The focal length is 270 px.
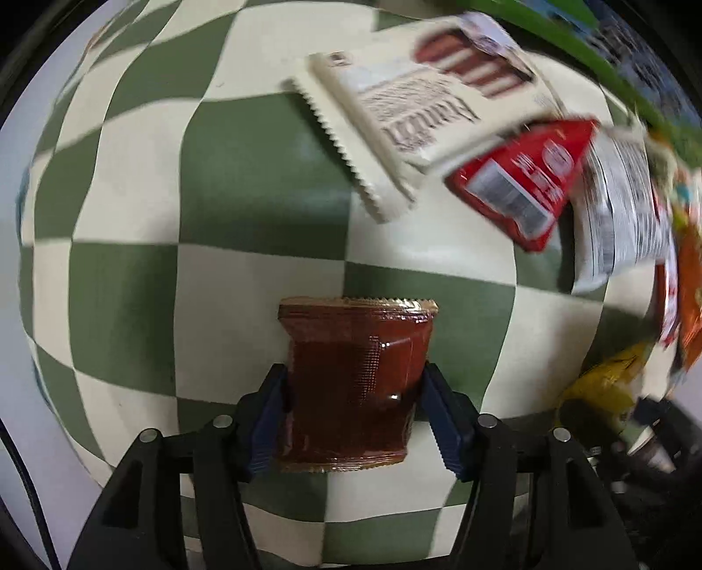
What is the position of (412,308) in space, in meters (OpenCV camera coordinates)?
(0.022, 0.004, 0.094)

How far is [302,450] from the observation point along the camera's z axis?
98 mm

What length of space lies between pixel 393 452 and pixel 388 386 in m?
0.033

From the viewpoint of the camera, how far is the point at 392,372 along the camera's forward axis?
0.096 m

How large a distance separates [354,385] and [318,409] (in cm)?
1.7

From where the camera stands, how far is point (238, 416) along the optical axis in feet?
0.243

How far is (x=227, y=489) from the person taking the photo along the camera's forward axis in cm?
4.6

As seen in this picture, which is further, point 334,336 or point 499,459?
point 334,336

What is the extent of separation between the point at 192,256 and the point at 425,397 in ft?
0.378

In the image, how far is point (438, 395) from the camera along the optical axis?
8.6 cm

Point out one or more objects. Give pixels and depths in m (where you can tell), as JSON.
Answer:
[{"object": "checkered tabletop", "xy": [245, 193]}, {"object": "brown sachet", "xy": [356, 376], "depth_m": 0.096}]

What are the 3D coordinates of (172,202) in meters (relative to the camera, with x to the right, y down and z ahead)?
(-0.085, -0.044, 0.102)

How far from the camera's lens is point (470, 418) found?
0.248 feet

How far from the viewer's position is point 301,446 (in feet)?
0.320

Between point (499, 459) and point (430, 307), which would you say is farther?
point (430, 307)

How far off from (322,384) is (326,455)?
0.111ft

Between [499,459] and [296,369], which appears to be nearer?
[499,459]

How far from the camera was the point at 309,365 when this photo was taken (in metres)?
0.095
